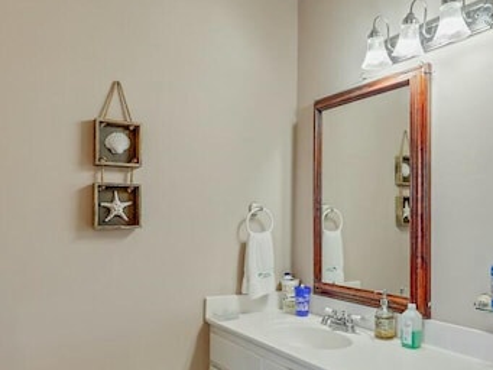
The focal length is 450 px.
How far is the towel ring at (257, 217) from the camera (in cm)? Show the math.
Edge pixels: (244, 221), (274, 221)
Actual size ~ 14.9 cm
Size in pixels = 274 - 244 = 30 px
Distance = focal length * actual size / size in pixels = 450 * 14.9 / 30 = 223.5 cm
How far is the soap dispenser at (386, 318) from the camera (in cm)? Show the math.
Edge pixels: (384, 291), (384, 340)
Actual size ~ 19.4 cm
Size in pixels = 340 - 291 = 49 px
Distance = focal length * actual size / size in pixels = 450 * 19.4 / 49 = 178.2 cm
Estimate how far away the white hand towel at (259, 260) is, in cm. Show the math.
Edge pixels: (259, 231), (259, 298)
Actual size ~ 33.0 cm
Size in pixels = 298 - 231 = 67 px
Distance = focal length * actual size / size in pixels = 450 * 33.0 / 67 = 221.6 cm
